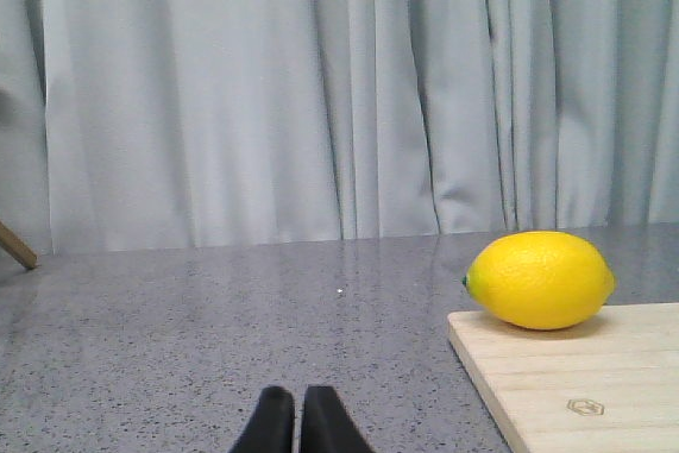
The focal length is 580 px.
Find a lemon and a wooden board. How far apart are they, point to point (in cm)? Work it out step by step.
Lemon: pixel (540, 280), depth ≈ 36.4 cm
Wooden board: pixel (582, 397), depth ≈ 30.7 cm
Difference across the image ≈ 5.9 cm
Depth difference = 36.4 − 30.7 = 5.7 cm
Straight-line distance = √(difference across the image² + depth difference²) = √(5.9² + 5.7²) = 8.2 cm
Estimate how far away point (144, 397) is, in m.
0.38
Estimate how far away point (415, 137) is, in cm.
72.2
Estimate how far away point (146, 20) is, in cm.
68.8
